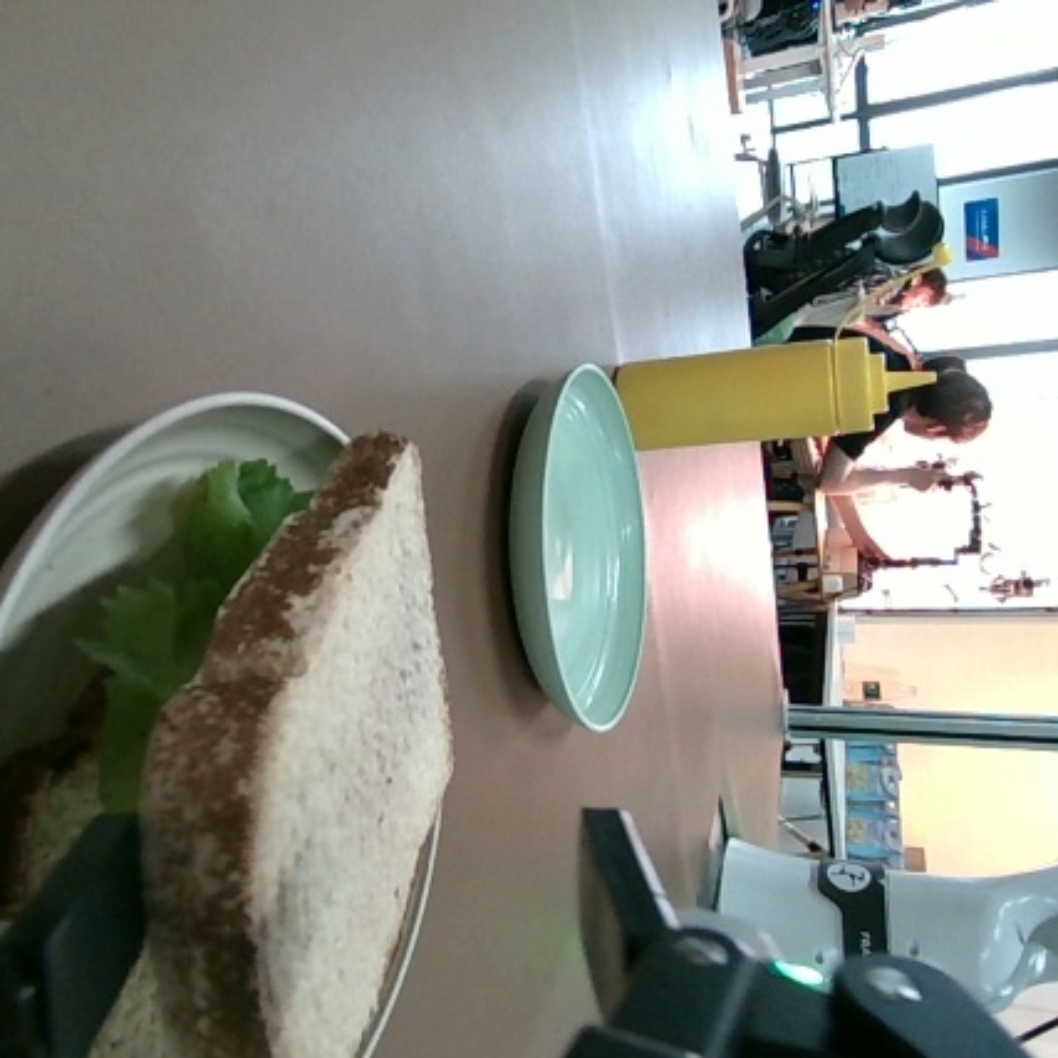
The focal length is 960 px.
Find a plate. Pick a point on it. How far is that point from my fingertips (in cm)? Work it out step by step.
Where the fingertips would meet: at (366, 848), depth ≈ 16.4 cm
Plate: at (576, 524), depth ≈ 57.1 cm
Ahead = object depth - fingertip depth = 57.1 - 16.4 = 40.7 cm
Right of the fingertips ≈ 9.9 cm
Down from the fingertips ≈ -4.0 cm
Straight-line distance = √(ahead² + right² + down²) = √(40.7² + 9.9² + (-4.0)²) = 42.1 cm
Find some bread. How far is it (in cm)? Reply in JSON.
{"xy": [301, 761], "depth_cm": 14.7}
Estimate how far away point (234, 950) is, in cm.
13.1
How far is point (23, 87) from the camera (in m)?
0.22
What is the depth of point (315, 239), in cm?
33.5
